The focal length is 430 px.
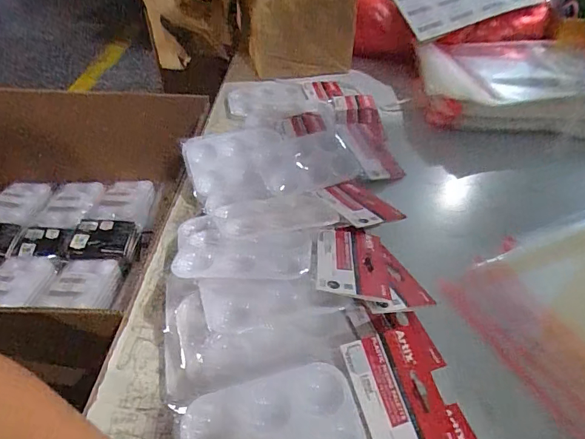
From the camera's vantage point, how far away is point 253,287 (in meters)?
0.366

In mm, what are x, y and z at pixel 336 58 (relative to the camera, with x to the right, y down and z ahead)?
(84, -307, 825)

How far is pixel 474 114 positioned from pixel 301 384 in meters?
0.492

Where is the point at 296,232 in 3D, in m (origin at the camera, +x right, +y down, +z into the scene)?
(0.004, 0.013, 0.425)

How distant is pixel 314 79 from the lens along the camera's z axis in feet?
2.546

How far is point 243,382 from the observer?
0.317 metres

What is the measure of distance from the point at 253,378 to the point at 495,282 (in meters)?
0.277

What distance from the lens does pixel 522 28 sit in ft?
2.366

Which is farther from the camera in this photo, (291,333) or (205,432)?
(291,333)

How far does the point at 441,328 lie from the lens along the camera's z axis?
407mm

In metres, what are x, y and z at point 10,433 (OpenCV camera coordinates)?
(-0.164, 0.124, 0.249)

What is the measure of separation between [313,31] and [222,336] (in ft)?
1.913

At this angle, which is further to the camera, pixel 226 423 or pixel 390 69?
pixel 390 69

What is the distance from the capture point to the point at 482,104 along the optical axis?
62.9 cm

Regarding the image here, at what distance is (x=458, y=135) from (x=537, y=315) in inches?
12.26

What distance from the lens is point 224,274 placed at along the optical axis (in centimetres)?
37.5

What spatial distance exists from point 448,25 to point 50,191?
0.771 metres

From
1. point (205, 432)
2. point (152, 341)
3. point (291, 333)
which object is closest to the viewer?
point (205, 432)

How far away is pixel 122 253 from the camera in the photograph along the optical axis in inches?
28.24

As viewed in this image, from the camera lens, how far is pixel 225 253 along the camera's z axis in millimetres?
400

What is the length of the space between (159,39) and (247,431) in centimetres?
87.8

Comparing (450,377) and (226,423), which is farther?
(450,377)

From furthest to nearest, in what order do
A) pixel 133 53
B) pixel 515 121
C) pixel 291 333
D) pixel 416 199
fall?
1. pixel 133 53
2. pixel 515 121
3. pixel 416 199
4. pixel 291 333
